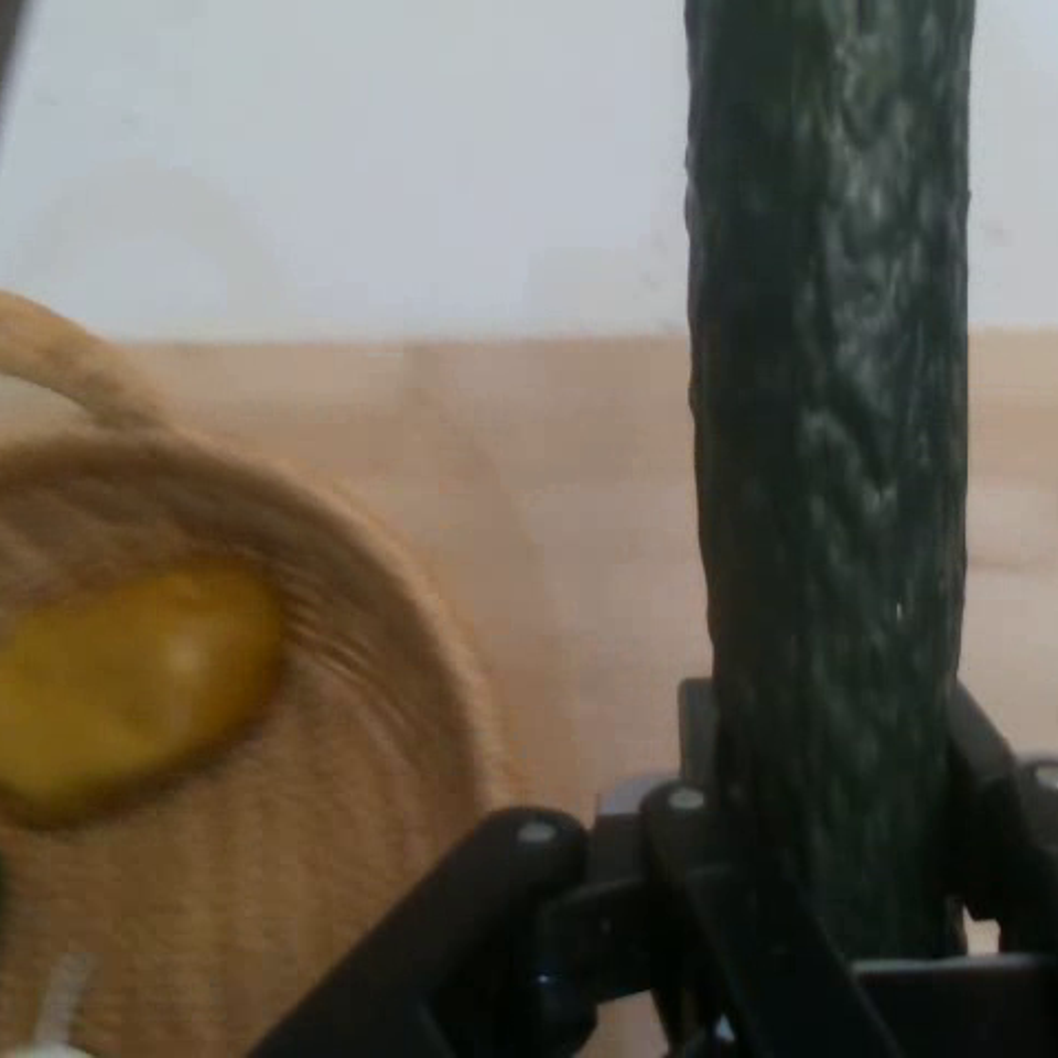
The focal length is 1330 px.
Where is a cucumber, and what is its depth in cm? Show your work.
Pixel: (827, 120)
Edges: (697, 478), (964, 478)
Size in the image = 964 - 697 = 267 px
Real size ~ 2.9 cm
Depth = focal length * real size / size in the image = 1330 * 2.9 / 267 = 14.4 cm
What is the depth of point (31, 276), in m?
0.47
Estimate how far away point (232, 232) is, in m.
0.46
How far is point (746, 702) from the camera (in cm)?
14.9
